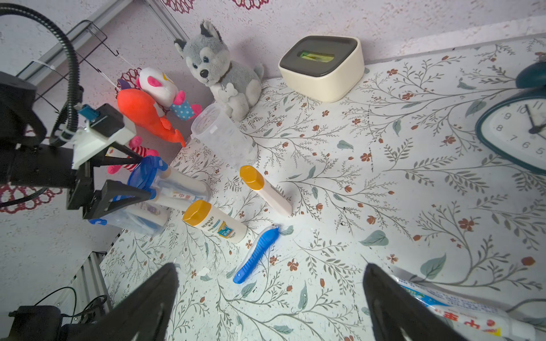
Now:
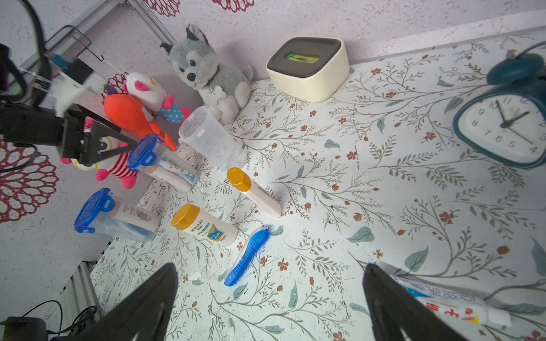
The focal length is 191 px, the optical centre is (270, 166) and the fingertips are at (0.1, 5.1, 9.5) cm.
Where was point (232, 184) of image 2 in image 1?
[245, 181]
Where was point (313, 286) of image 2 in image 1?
[324, 287]
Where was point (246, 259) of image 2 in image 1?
[255, 257]
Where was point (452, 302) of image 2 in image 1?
[472, 313]
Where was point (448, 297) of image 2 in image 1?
[468, 307]
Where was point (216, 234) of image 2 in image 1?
[226, 230]
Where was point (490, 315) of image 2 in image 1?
[514, 328]
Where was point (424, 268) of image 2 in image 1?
[441, 276]
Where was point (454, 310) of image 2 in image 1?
[474, 321]
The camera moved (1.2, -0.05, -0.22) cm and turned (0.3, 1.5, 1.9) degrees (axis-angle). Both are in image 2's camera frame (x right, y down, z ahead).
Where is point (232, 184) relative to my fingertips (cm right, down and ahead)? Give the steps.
In image 1: (245, 181)
Lens distortion: small
Corrected for the turn = (245, 181) rotated by (-0.3, -1.5, -1.9) degrees = (240, 183)
Disparity in x = 240 - 232 = 8 px, too small to triangulate
Depth ≈ 26.2 cm
Right of the camera ≈ -5.2 cm
Down from the camera ≈ 2.2 cm
From the fingertips = (right, down, depth) - fingertips = (-5.2, 2.2, 26.2) - (0.1, 5.1, 9.5) = (-5.3, -2.9, 16.7) cm
If I closed now, would that point be between the fingertips? no
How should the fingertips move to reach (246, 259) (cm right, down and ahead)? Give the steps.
In image 1: (255, 257)
Lens distortion: small
Corrected for the turn = (255, 257) rotated by (-0.3, -1.5, -1.9) degrees = (253, 259)
Disparity in x = 253 - 246 = 7 px, too small to triangulate
Depth ≈ 31.7 cm
Right of the camera ≈ -4.0 cm
Down from the camera ≈ 14.4 cm
From the fingertips = (right, down, depth) - fingertips = (-4.0, 14.4, 31.7) - (0.1, 5.1, 9.5) = (-4.1, 9.3, 22.2) cm
If I closed now, would that point be between the fingertips? no
